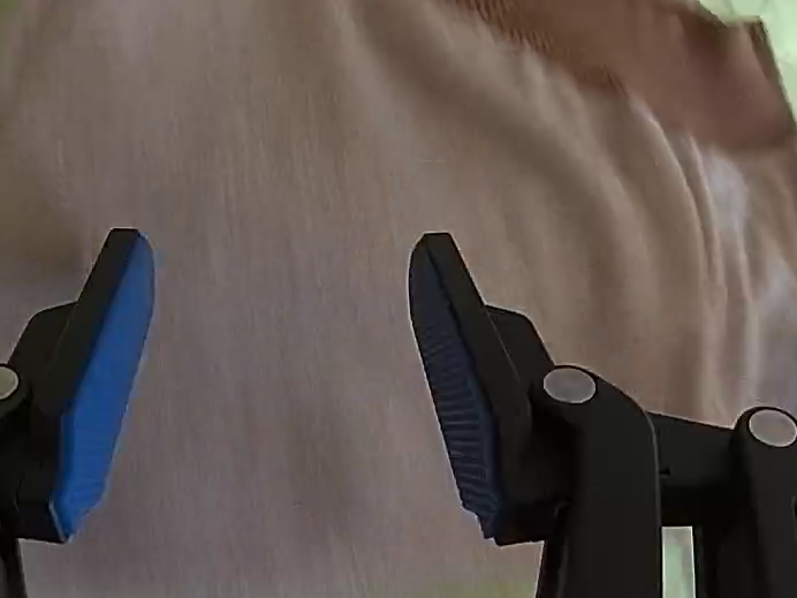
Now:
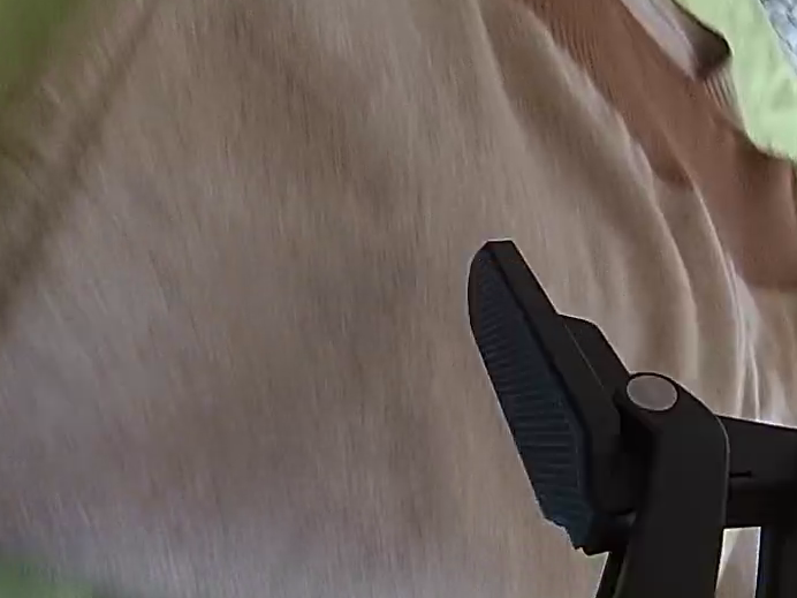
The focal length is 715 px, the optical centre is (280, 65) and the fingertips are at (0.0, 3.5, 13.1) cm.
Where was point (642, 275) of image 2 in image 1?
[567, 213]
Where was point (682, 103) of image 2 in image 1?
[611, 2]
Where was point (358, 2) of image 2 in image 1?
[193, 61]
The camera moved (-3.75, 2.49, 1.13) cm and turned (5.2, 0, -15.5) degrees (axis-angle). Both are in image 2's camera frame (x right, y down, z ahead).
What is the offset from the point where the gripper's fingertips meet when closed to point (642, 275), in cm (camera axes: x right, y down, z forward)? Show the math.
Match in image 1: (567, 213)
Lens distortion: too large to triangulate
Depth ≈ 19.6 cm
Right of the camera ≈ 11.3 cm
Down from the camera ≈ 6.6 cm
From the fingertips = (right, down, depth) - fingertips = (11.3, 6.6, 19.6) - (0.0, 3.5, 13.1) = (11.3, 3.1, 6.5) cm
Between the fingers? no
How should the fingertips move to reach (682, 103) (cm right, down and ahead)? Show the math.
Match in image 1: (611, 2)
Lens distortion: too large to triangulate
Depth ≈ 31.1 cm
Right of the camera ≈ 19.8 cm
Down from the camera ≈ 1.8 cm
From the fingertips = (right, down, depth) - fingertips = (19.8, 1.8, 31.1) - (0.0, 3.5, 13.1) = (19.8, -1.7, 18.0) cm
Between the fingers? no
